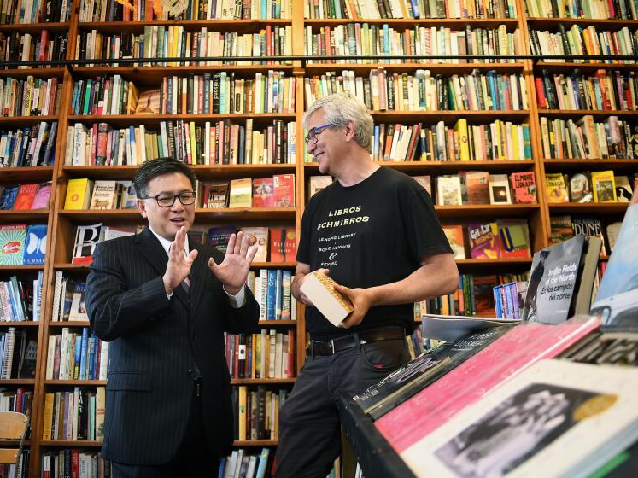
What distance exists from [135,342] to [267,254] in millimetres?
1594

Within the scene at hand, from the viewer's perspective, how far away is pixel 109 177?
10.4 feet

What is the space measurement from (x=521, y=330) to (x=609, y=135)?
2925 mm

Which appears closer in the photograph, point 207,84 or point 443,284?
point 443,284

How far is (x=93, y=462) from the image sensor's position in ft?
8.84

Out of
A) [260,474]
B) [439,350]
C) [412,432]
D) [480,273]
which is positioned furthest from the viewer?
[480,273]

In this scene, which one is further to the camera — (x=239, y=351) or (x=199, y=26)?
(x=199, y=26)

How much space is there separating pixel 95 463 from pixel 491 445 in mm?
2881

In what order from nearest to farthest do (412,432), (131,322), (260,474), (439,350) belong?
(412,432) < (439,350) < (131,322) < (260,474)

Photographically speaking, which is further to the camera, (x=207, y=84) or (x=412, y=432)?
(x=207, y=84)

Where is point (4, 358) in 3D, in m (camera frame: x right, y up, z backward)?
(-1.85, -0.70, -2.84)

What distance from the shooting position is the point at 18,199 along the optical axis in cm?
313

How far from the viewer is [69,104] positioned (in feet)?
10.2

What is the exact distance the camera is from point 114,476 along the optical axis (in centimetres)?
144

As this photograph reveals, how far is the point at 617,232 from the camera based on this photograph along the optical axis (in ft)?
9.99

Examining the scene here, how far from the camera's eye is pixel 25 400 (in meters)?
2.79

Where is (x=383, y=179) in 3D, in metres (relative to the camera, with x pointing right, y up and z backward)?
(0.22, 0.20, -1.65)

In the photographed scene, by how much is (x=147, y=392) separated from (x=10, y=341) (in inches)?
76.9

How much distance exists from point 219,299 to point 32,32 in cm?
281

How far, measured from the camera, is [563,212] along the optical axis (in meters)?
3.07

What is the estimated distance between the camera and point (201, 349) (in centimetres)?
153

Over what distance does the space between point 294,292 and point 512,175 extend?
6.48 ft

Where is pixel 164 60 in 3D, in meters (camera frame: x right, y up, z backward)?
(-0.93, 1.08, -2.92)
